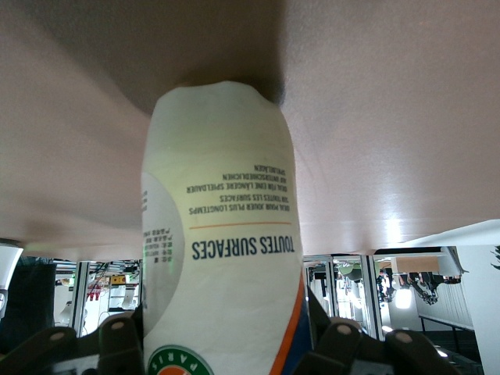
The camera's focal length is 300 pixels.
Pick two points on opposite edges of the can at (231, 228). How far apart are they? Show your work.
Real size ~ 6.4 cm
Opposite edges: (142, 228), (298, 228)
Size in pixels = 298 - 142 = 156 px
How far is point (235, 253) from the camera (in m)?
0.107
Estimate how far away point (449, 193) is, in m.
0.343
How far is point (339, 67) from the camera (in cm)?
13.0
